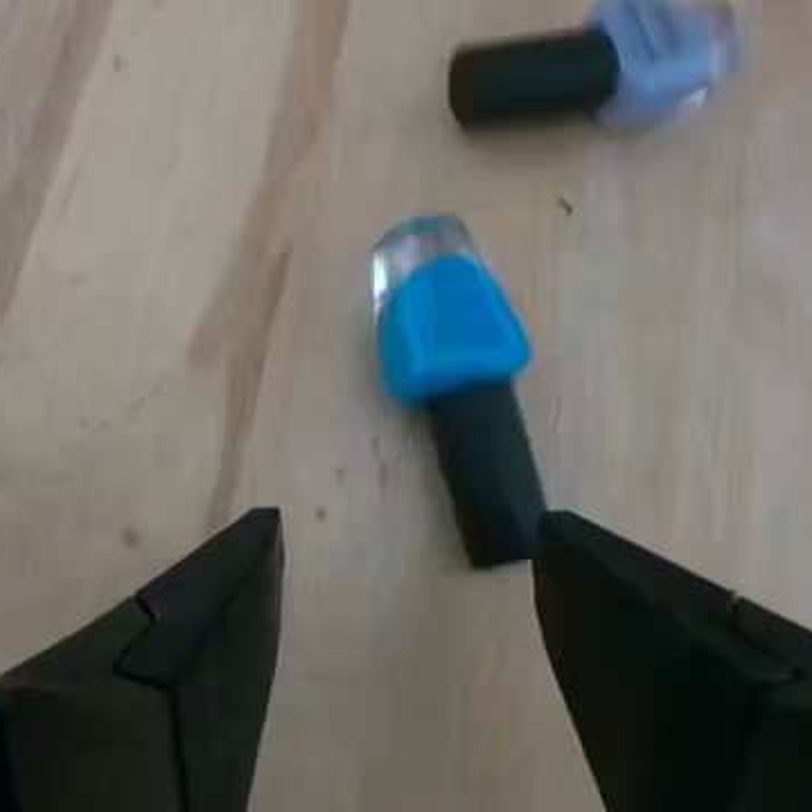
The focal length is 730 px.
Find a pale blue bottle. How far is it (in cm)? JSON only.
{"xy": [598, 66], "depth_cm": 14.6}
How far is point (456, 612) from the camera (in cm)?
12.6
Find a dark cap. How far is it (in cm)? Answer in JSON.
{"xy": [486, 488], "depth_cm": 12.3}
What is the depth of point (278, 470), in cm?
12.9
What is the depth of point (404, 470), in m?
0.132
